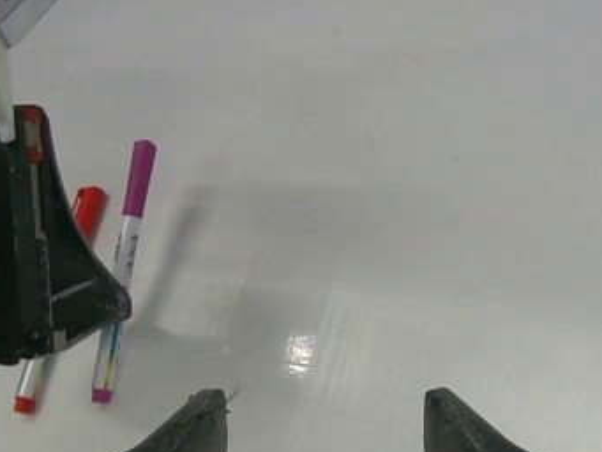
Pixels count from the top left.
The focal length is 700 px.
**Question:** In the camera's view, would moving the gripper a little to the right bring it sideways nearer to the purple cap located at 143,158?
**Answer:** no

**Question:** Which side edge, left or right, could the red cap located at 92,196 reach with the shorter sideways trip?
**Answer:** left

